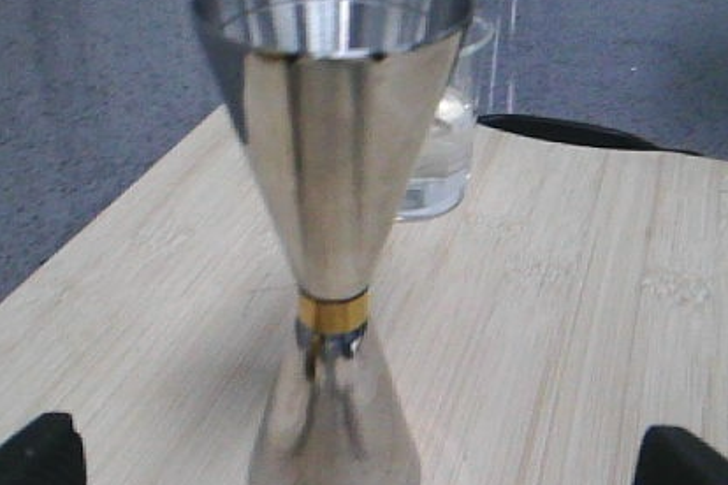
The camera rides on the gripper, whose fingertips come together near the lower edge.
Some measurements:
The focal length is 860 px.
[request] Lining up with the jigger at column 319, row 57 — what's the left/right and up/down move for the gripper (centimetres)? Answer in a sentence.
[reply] Jog 0.6 cm left and 5.2 cm up.
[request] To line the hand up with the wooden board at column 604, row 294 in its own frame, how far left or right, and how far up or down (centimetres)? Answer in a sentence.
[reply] The gripper should go 7.5 cm right and 3.8 cm down.
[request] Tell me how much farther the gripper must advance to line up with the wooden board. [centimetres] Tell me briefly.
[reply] 14.2 cm in the pointing direction.
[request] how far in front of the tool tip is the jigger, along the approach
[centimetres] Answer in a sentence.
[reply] The jigger is 2.6 cm ahead.
